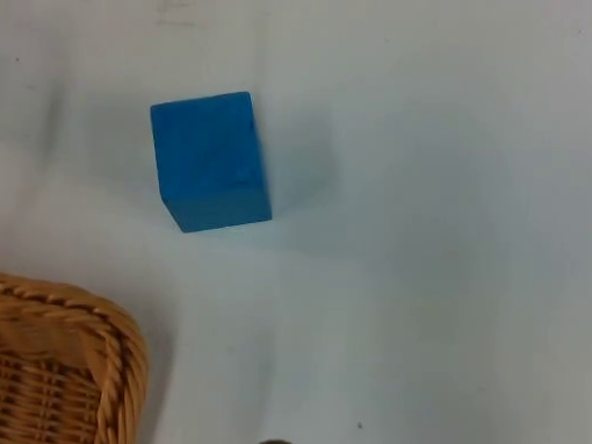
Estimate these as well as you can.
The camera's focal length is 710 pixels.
Edge to edge, the blue block spans two inches.
Seen from the camera, the blue block lies at a depth of thirteen inches.
